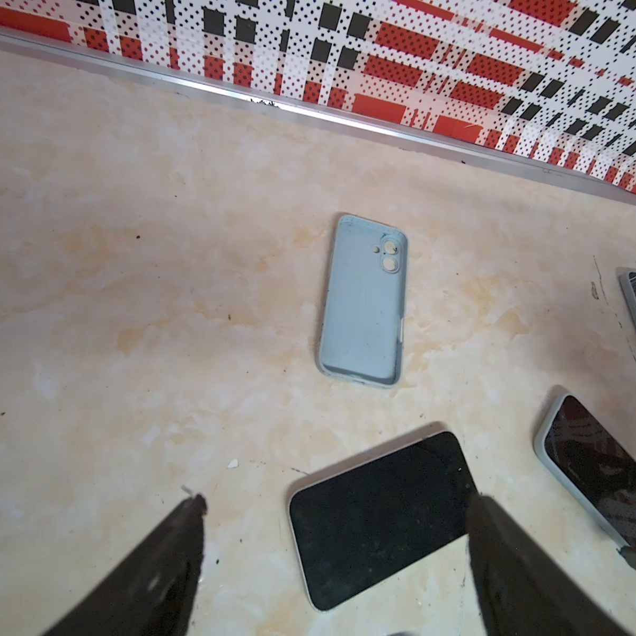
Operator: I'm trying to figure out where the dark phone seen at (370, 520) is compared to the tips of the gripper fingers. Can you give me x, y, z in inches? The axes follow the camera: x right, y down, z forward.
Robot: (0.9, 3.4, 6.3)
